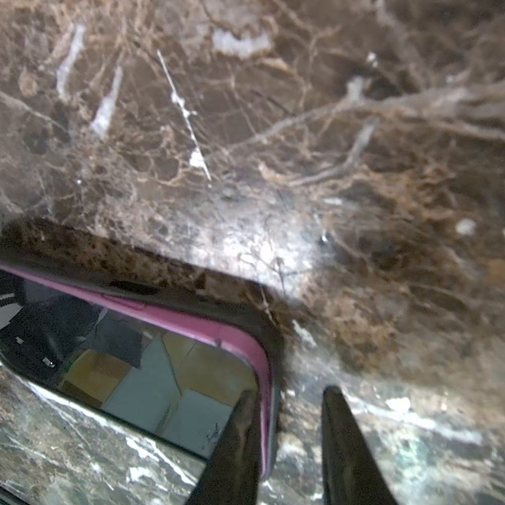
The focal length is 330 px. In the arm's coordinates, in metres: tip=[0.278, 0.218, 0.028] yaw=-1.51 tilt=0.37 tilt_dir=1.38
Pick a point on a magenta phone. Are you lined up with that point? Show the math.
Magenta phone: at (157, 354)
Where the gripper would land: (304, 364)
Gap right in the image ≈ -0.061 m
Gap up in the image ≈ -0.012 m (as if seen from straight overhead; perspective puts the point's pixel above the landing spot)
Image right, in the arm's axes = (cos(yaw), sin(yaw)) = (cos(-1.51), sin(-1.51)) = (0.061, -0.998)
Image up, in the arm's axes = (-sin(yaw), cos(yaw)) = (0.998, 0.061)
Move = gap right × image right + gap up × image up = -0.061 × (0.061, -0.998) + (-0.012) × (0.998, 0.061) = (-0.016, 0.060) m
Target = tip + move = (0.278, 0.218) + (-0.016, 0.060) = (0.262, 0.278) m
Length of the move = √((-0.016)² + 0.060²) = 0.062 m
Lined up (within 0.02 m)? 0.062 ≥ 0.02, so no
